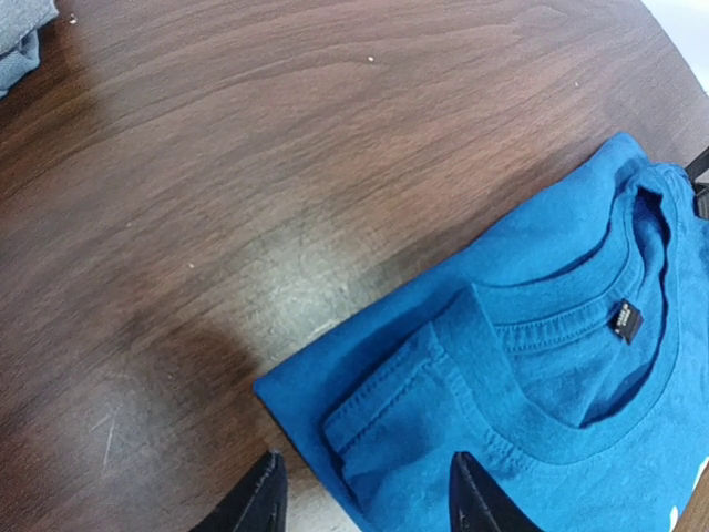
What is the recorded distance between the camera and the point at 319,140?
5.49 inches

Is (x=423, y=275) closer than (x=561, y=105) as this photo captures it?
Yes

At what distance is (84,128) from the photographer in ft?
0.371

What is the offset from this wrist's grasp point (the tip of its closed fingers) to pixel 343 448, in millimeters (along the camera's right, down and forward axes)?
(-7, -2, 11)

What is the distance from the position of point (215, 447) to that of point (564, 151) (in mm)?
217

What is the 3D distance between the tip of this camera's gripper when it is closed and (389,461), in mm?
14

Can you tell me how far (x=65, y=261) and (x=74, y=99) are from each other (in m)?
0.072

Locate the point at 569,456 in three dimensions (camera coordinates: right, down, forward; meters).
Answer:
(0.079, 0.069, 0.117)

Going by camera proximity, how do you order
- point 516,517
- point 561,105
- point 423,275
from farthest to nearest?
point 561,105 → point 423,275 → point 516,517

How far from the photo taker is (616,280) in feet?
0.451

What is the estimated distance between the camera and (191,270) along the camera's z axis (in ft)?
0.387

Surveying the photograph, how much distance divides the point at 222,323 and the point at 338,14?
6.12 inches

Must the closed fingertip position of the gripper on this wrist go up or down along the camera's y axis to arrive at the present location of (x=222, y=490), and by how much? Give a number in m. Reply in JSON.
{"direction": "down", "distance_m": 0.020}

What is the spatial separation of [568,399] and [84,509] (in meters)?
0.183

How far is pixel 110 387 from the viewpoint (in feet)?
0.337

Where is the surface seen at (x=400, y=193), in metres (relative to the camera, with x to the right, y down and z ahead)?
(0.014, -0.033, 0.145)

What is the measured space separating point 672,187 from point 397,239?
6.36 inches

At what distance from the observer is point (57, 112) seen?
11.0 centimetres

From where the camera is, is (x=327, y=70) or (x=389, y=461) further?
(x=327, y=70)

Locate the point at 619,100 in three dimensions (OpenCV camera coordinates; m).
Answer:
(0.194, -0.134, 0.214)

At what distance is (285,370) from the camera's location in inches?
4.54

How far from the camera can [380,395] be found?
0.106 m

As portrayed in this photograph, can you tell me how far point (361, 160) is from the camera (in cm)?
14.3

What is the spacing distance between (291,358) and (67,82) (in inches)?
6.13

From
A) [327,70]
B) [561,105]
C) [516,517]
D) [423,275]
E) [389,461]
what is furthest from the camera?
[561,105]

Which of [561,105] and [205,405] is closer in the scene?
[205,405]

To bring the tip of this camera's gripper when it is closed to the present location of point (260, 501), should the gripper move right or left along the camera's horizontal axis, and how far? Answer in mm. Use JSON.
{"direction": "left", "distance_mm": 24}
